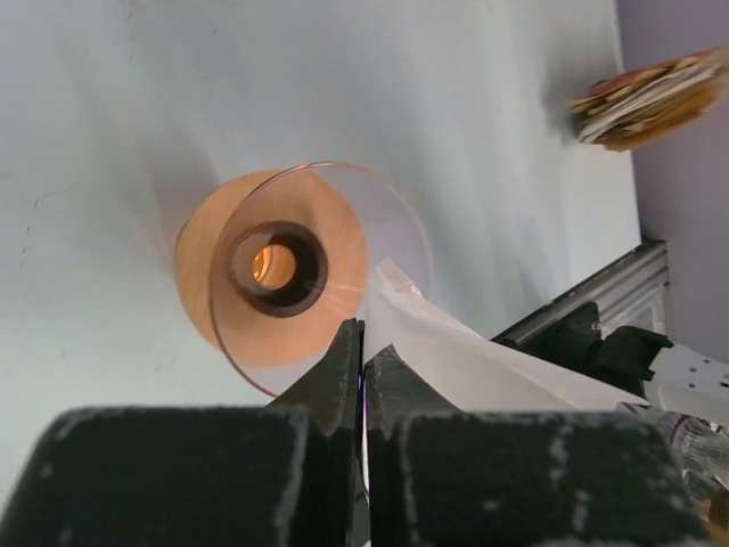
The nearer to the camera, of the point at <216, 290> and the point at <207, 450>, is the point at <207, 450>.
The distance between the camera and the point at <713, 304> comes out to 28.9 inches.
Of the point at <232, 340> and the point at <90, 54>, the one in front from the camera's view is the point at <232, 340>.
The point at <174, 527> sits 1.2 inches from the camera.
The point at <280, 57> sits 15.4 inches from the camera.
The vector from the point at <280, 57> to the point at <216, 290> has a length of 9.7 inches.
